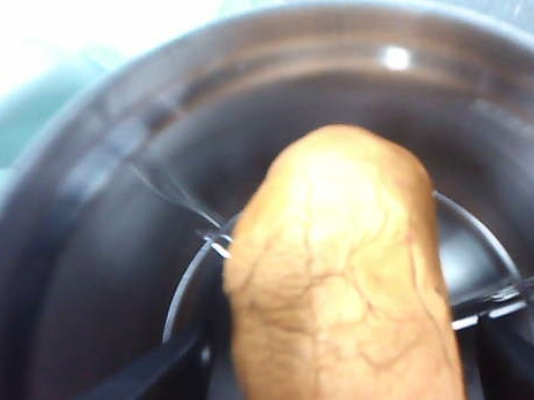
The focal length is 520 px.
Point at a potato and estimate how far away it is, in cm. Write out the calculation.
Position in the image: (346, 358)
Edges: (233, 331), (446, 296)
Span in pixels = √((446 − 233)² + (331 − 296)²) = 216 px
Actual span ≈ 4.3 cm
Distance = focal length × actual span ÷ span in pixels = 520 × 4.3 ÷ 216 = 10.4 cm
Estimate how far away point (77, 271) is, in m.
0.120
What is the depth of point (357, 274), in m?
0.101
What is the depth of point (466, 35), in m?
0.116
